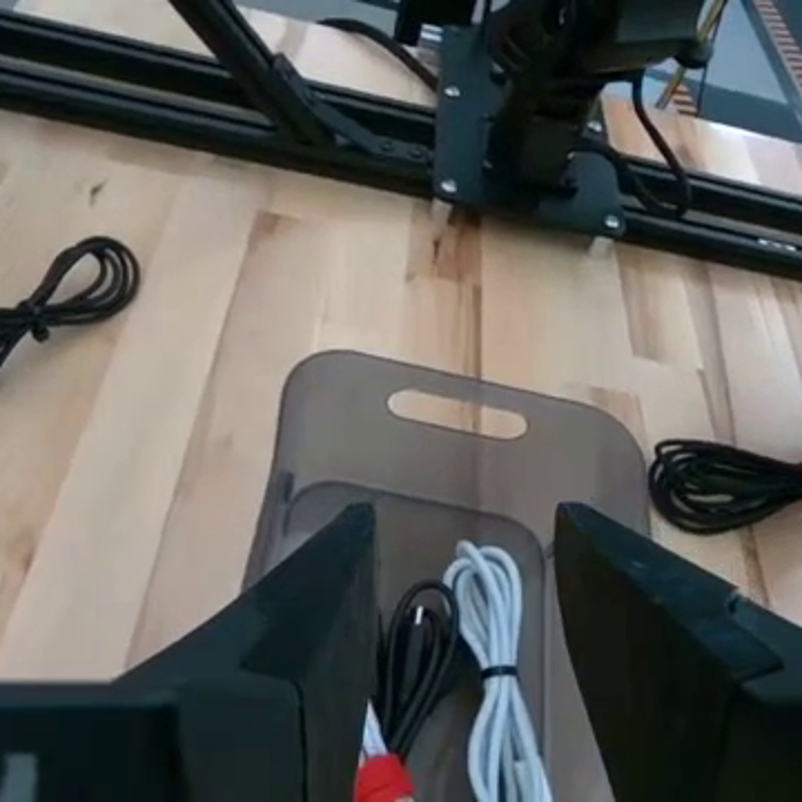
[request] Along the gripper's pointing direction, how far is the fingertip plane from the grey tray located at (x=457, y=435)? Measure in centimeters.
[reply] 23.6
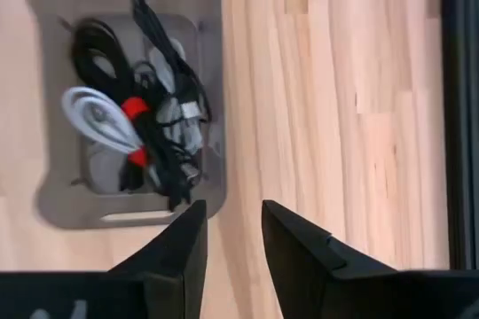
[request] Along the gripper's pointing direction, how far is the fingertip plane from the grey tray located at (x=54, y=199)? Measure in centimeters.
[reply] 14.9
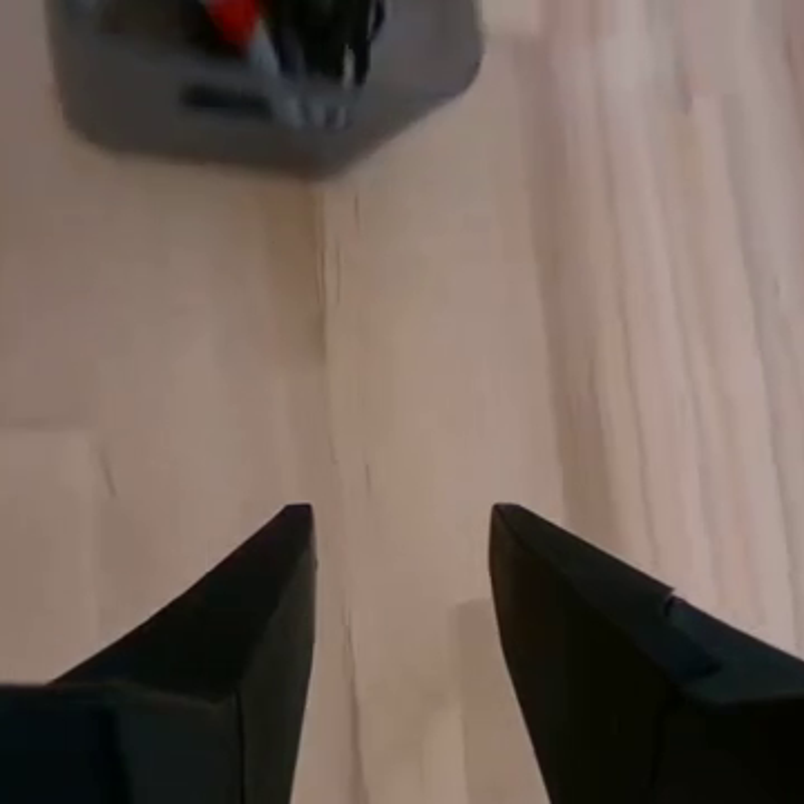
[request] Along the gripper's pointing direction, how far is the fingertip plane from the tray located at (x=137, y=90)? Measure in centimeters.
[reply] 15.5
